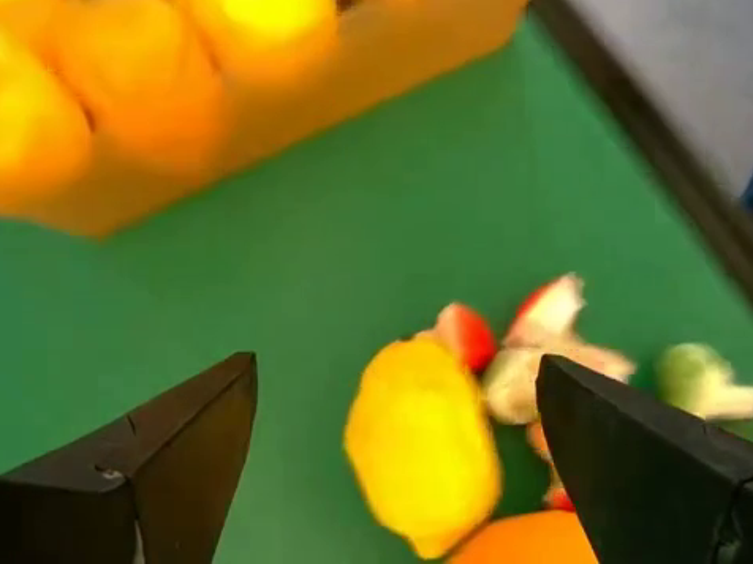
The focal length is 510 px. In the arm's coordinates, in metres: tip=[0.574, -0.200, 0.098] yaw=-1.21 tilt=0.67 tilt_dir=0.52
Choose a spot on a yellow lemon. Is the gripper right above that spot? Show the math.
Yellow lemon: at (423, 446)
Going straight down, the gripper lands at: (410, 398)
Error right in the image: about 0.003 m
Error up in the image: about -0.014 m
Image right, in the arm's axes = (cos(yaw), sin(yaw)) = (cos(-1.21), sin(-1.21)) = (0.353, -0.936)
Image up, in the arm's axes = (-sin(yaw), cos(yaw)) = (0.936, 0.353)
Move = error right * image right + error up * image up = 0.003 * (0.353, -0.936) + (-0.014) * (0.936, 0.353) = (-0.012, -0.008) m
Target = tip + move = (0.574, -0.200) + (-0.012, -0.008) = (0.562, -0.208) m
Length of the move = sqrt((-0.012)^2 + (-0.008)^2) = 0.014 m
Lined up (within 0.02 m)? 0.014 < 0.02, so yes
